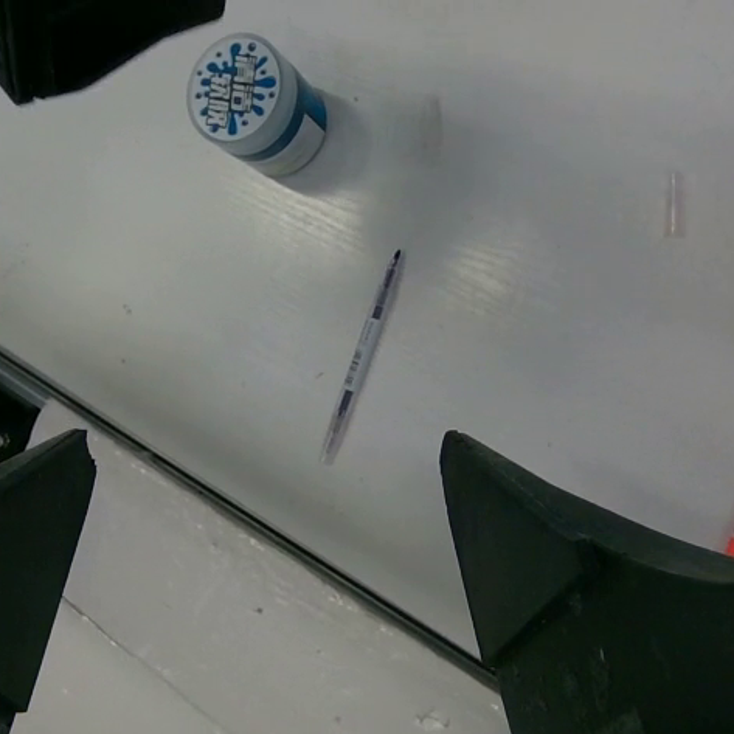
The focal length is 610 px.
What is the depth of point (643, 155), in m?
0.327
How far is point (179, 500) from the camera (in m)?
0.446
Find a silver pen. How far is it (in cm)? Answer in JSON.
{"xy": [384, 298], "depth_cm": 38.4}
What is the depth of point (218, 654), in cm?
43.8
